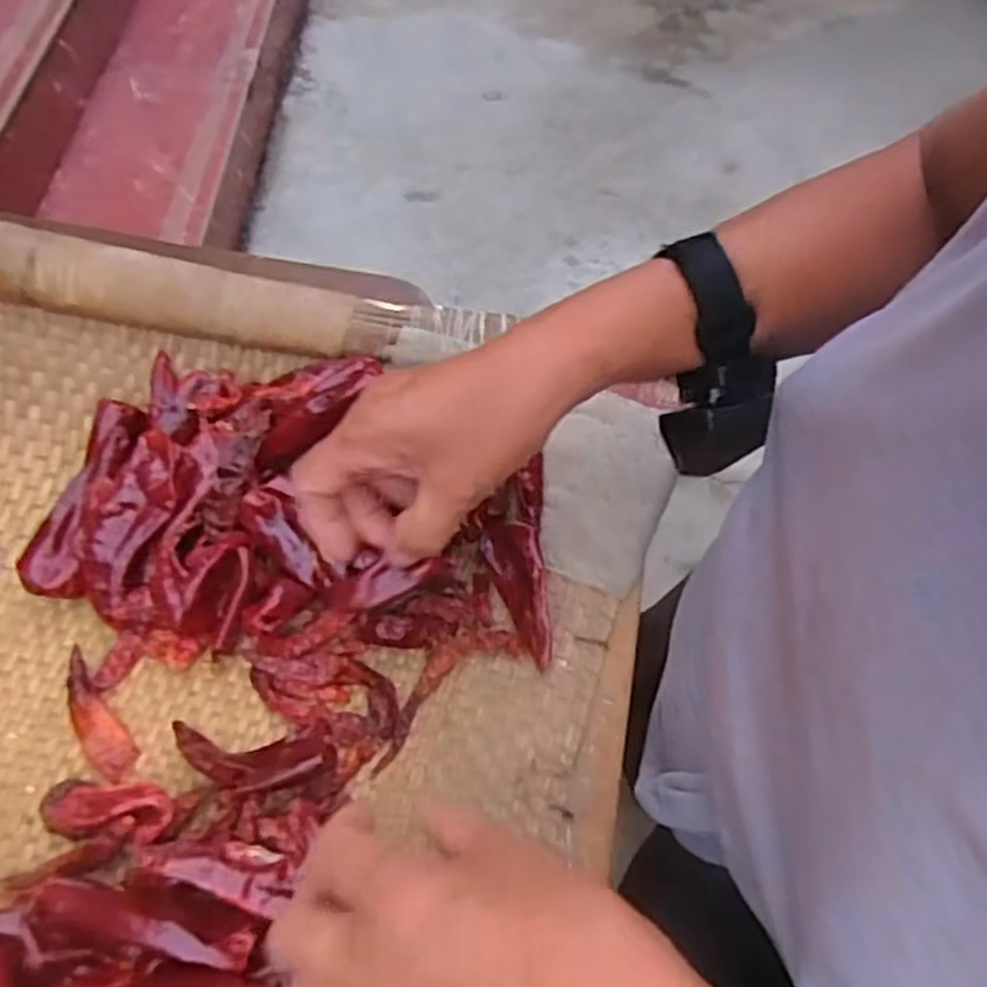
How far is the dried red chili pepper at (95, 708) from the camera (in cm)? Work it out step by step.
Opposite edges: (69, 661), (134, 769)
Real span ≈ 6.5 cm
Span in pixels = √((134 − 69)² + (769 − 661)²) = 126 px
Focal length ≈ 800 px
Distance from the camera = focal length × real span ÷ span in pixels = 800 × 6.5 ÷ 126 = 41.3 cm
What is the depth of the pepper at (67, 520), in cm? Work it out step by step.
Opposite edges: (116, 401), (42, 597)
Real span ≈ 11.8 cm
Span in pixels = √((116 − 42)² + (597 − 401)²) = 210 px
Distance from the camera = focal length × real span ÷ span in pixels = 800 × 11.8 ÷ 210 = 45.0 cm
